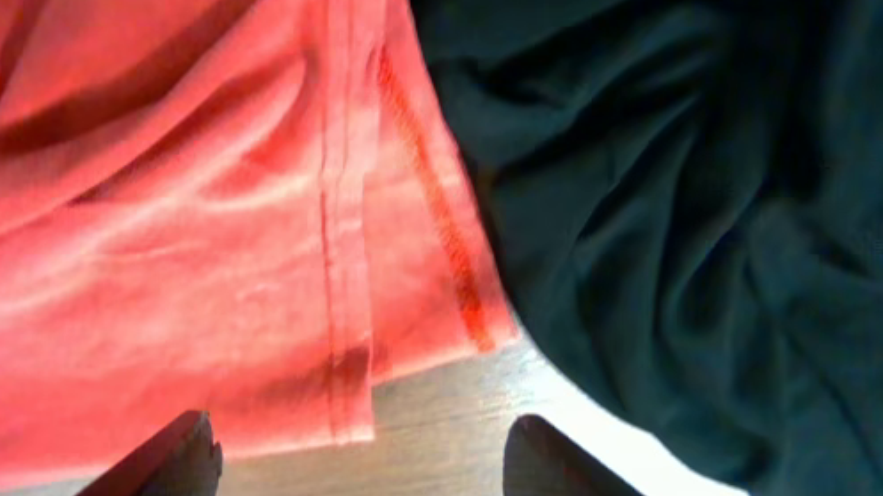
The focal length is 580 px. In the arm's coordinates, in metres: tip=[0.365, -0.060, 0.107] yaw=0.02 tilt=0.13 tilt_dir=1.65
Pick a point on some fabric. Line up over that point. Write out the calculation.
Fabric: pixel (677, 57)
Spot straight below the gripper: (363, 238)
Gap right in the image ≈ 0.088 m
Gap up in the image ≈ 0.061 m
Image right, in the arm's axes = (cos(yaw), sin(yaw)) = (cos(0.02), sin(0.02)) = (1.000, 0.020)
Image up, in the arm's axes = (-sin(yaw), cos(yaw)) = (-0.020, 1.000)
Move = gap right * image right + gap up * image up = 0.088 * (1.000, 0.020) + 0.061 * (-0.020, 1.000) = (0.087, 0.063) m
New position = tip + move = (0.365, -0.060) + (0.087, 0.063) = (0.452, 0.003) m
Length of the move = sqrt(0.087^2 + 0.063^2) = 0.107 m
Lined up before the move (within 0.02 m)? 0.107 >= 0.02, so no
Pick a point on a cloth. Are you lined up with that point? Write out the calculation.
Cloth: pixel (137, 217)
Spot straight below the gripper: (363, 238)
Gap right in the image ≈ -0.072 m
Gap up in the image ≈ 0.011 m
Image right, in the arm's axes = (cos(yaw), sin(yaw)) = (cos(0.02), sin(0.02)) = (1.000, 0.020)
Image up, in the arm's axes = (-sin(yaw), cos(yaw)) = (-0.020, 1.000)
Move = gap right * image right + gap up * image up = -0.072 * (1.000, 0.020) + 0.011 * (-0.020, 1.000) = (-0.072, 0.010) m
New position = tip + move = (0.365, -0.060) + (-0.072, 0.010) = (0.293, -0.050) m
Length of the move = sqrt((-0.072)^2 + 0.010^2) = 0.073 m
Lined up (within 0.02 m)? 0.073 >= 0.02, so no
